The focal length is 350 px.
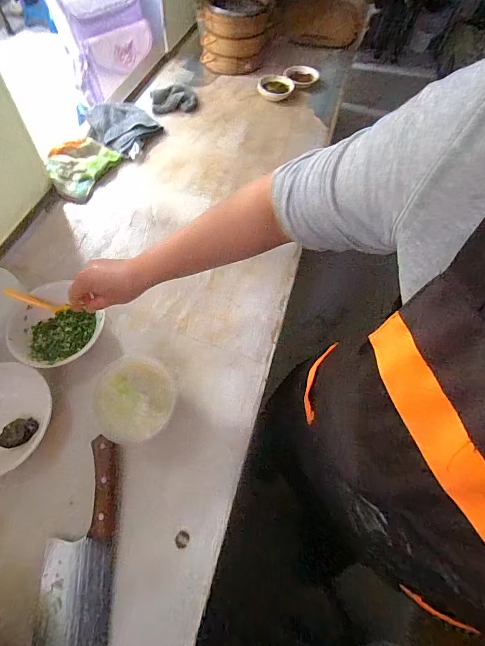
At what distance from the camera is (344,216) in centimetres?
27.6

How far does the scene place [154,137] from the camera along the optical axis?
75.4cm

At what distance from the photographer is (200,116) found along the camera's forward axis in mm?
814

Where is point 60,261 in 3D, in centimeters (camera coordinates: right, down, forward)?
(-33.7, -11.4, 59.0)

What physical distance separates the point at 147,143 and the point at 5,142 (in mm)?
309

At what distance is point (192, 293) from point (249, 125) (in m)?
0.502

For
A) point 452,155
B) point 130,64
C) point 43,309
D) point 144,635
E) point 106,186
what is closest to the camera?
point 452,155

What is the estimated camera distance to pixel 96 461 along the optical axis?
1.476 feet

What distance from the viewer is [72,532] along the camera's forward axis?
43.3cm

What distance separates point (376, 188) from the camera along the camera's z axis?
0.240 m

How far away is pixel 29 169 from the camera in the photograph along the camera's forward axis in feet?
1.908

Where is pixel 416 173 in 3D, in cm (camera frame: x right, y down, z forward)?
(9.9, -8.9, 20.6)

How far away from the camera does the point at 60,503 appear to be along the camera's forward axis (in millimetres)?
448

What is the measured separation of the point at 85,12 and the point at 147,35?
0.624ft

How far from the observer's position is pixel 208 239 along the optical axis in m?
0.406

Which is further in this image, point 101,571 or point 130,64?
point 130,64

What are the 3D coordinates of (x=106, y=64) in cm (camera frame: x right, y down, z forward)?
(-42.0, -80.0, 93.4)

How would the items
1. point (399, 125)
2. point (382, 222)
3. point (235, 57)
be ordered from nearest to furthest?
point (399, 125) < point (382, 222) < point (235, 57)

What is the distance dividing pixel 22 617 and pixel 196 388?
1.038 feet

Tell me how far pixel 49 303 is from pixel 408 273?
517 millimetres

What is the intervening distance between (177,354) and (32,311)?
0.800 feet

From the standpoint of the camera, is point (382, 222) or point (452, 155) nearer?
point (452, 155)

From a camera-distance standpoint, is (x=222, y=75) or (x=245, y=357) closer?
(x=245, y=357)
